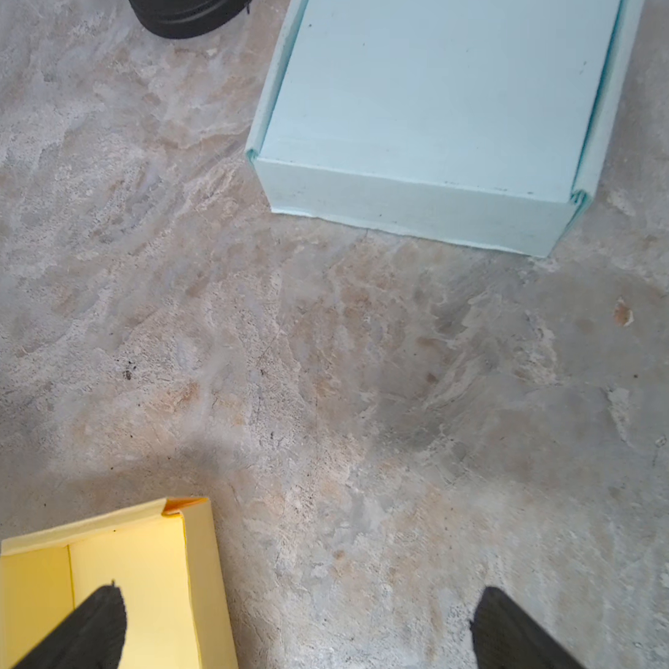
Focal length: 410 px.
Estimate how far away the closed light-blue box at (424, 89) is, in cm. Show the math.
Real span: about 15.8 cm
Opposite edges: (271, 62), (614, 123)
Span in the image = sqrt((614 - 271)^2 + (123 - 62)^2) = 348 px
Depth = focal length * real span / span in the image = 410 * 15.8 / 348 = 18.6 cm
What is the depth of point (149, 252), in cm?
27.0
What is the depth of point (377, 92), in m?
0.196
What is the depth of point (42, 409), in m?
0.273
